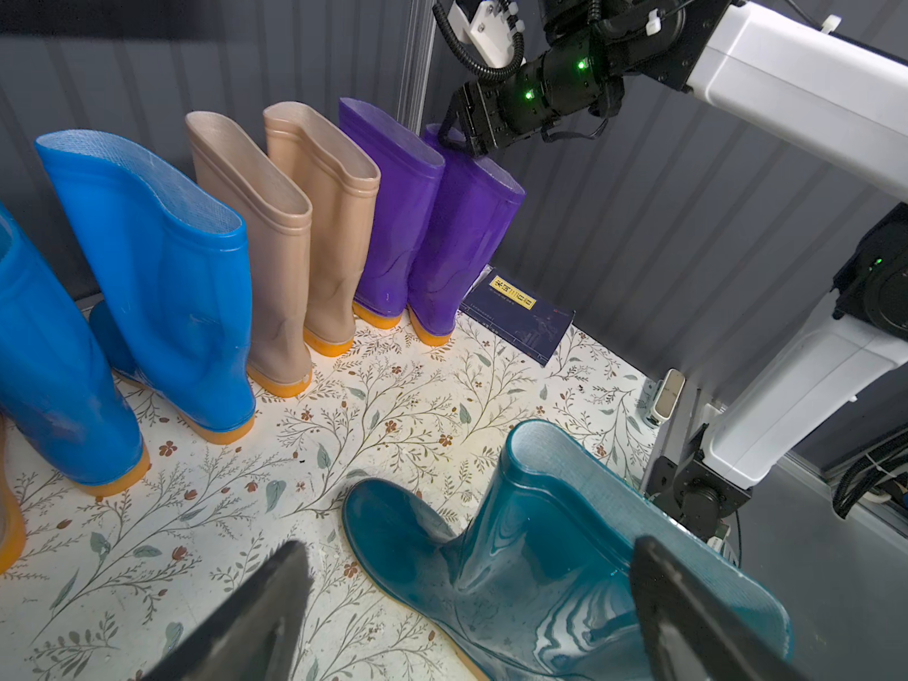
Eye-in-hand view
Query: Would shifting the gripper to the right, as the camera sees it, shrink its sideways misalignment with the corner beige boot at pixel (238, 176)?
Result: no
Query: If I push the corner beige boot at pixel (238, 176) from its right side, will it move away from the centre or toward the centre of the photo?
Result: away from the centre
Query: Tearing strips off a print of this image starting at its top, which of the bright blue boot at pixel (105, 459) or the corner beige boot at pixel (238, 176) is torn away first?
Result: the corner beige boot
